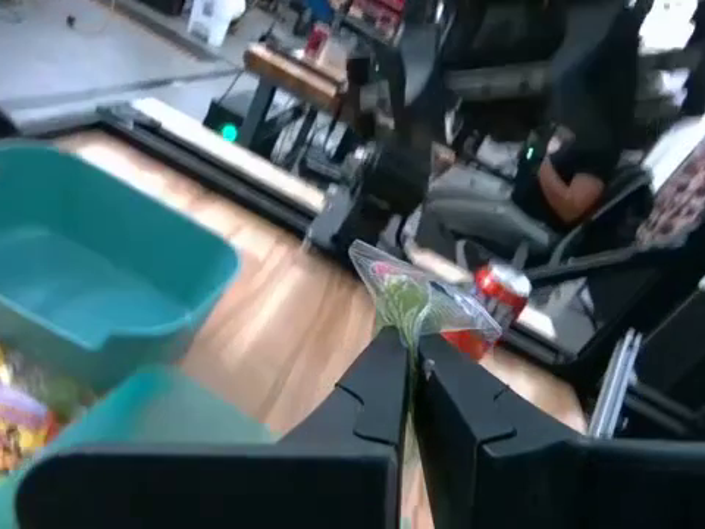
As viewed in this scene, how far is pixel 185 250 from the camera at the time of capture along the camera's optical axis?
0.412 m

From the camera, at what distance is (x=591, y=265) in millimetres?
575

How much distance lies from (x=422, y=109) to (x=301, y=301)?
0.332 meters

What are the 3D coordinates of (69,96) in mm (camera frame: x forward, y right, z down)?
(2668, -1563, -931)

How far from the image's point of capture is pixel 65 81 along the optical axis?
9.176ft

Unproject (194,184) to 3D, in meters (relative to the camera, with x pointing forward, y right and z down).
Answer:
(0.632, -0.207, -0.105)

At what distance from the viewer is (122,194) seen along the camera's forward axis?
407 mm

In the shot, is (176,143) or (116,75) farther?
(116,75)

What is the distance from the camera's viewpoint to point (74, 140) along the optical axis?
580mm

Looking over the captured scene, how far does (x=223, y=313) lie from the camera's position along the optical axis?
1.487 feet

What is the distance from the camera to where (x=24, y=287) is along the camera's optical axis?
0.368 meters

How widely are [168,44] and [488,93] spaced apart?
188.07 inches

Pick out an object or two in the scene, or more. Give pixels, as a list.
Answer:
- green sweet (404,300)

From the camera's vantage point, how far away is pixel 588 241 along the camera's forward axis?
2.018m

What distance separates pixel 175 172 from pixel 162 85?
3.216m

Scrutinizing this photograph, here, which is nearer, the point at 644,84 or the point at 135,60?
the point at 644,84

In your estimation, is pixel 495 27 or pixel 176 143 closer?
pixel 495 27

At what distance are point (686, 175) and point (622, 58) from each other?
3839mm
